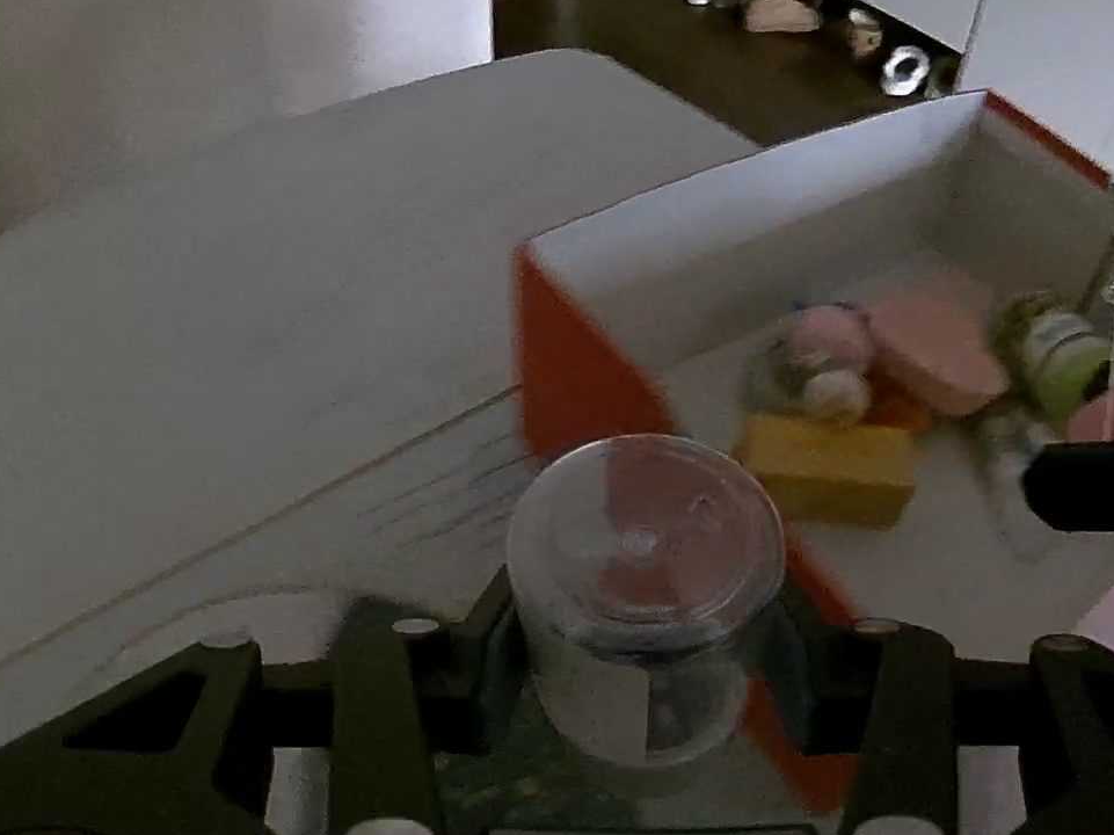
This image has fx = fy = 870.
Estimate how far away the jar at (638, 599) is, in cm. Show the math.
Actual span ≈ 3.5 cm
Opposite edges: (507, 558), (747, 633)
Apparent span = √((747 - 507)² + (633 - 558)²) = 251 px
Depth = focal length × actual span / apparent span = 870 × 3.5 / 251 = 12.1 cm
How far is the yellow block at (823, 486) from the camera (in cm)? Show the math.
Actual span ≈ 3.9 cm
Opposite edges: (820, 519), (830, 426)
Apparent span = √((830 - 820)² + (519 - 426)²) = 94 px
Depth = focal length × actual span / apparent span = 870 × 3.9 / 94 = 36.1 cm
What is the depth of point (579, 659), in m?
0.11
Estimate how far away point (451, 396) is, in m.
0.40
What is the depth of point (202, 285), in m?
0.44
